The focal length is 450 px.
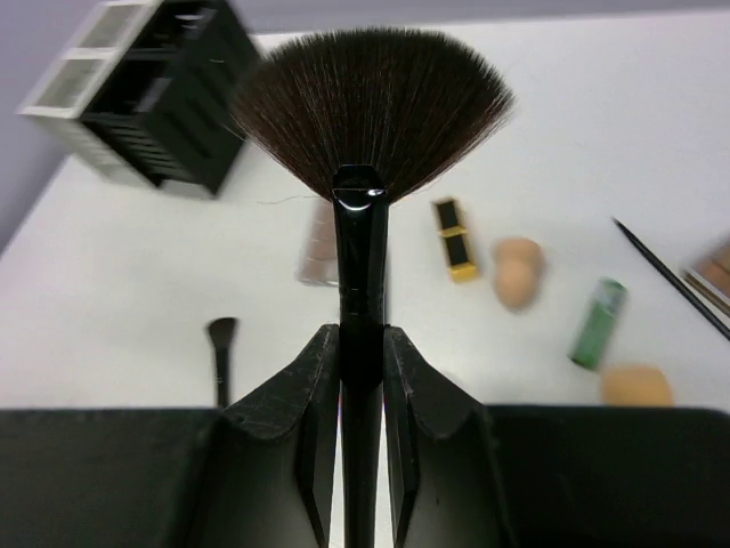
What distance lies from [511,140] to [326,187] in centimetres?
36.1

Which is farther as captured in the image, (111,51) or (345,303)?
(111,51)

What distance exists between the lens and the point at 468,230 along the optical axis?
408 mm

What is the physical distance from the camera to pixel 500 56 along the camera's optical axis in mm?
487

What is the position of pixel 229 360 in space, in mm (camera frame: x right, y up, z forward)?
(-125, -84, 429)

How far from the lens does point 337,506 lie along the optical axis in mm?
342

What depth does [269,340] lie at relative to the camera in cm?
42.5

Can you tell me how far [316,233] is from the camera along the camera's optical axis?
451 mm

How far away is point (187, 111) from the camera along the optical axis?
1.550ft

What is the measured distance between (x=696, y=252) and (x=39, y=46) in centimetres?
85.9

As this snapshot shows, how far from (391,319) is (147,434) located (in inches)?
14.34

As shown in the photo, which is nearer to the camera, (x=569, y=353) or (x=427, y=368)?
(x=427, y=368)

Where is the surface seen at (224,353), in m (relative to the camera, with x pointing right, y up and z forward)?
(-0.131, -0.078, 0.429)

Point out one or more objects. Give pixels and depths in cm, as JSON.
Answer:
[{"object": "fan brush", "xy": [365, 103], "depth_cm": 11.6}]

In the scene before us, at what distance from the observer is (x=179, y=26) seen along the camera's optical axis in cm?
54.0

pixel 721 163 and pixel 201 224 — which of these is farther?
pixel 201 224

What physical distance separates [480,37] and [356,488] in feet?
1.684

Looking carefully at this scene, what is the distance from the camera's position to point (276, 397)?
8.5cm
